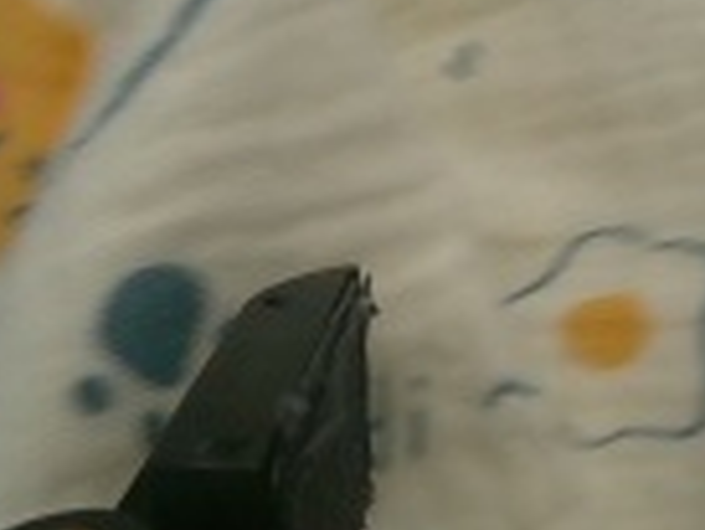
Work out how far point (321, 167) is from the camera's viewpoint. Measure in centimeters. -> Approximately 12.4 cm
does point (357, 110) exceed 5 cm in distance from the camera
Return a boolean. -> True
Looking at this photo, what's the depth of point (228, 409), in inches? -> Approximately 3.1 in
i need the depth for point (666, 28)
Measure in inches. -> Approximately 5.9 in
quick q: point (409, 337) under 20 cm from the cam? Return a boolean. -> True
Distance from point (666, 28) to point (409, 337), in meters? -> Approximately 0.065 m
